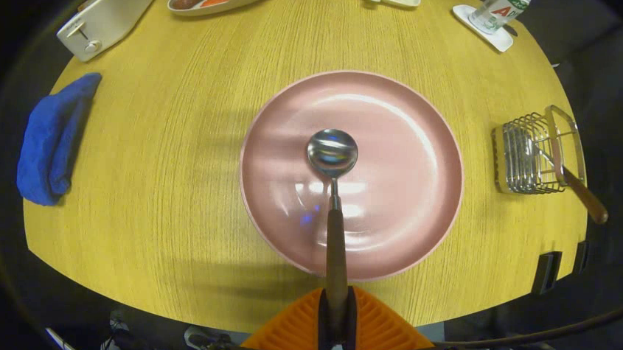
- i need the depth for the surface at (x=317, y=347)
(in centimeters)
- roughly 7.1 centimeters
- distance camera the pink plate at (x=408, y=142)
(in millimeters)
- roughly 222 millimeters
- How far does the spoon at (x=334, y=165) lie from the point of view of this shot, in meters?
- roughly 0.199 meters
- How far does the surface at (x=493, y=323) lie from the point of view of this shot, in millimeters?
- roughly 776 millimeters
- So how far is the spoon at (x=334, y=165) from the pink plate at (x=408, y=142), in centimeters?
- roughly 8.5 centimeters
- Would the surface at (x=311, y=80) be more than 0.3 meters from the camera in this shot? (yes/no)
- no
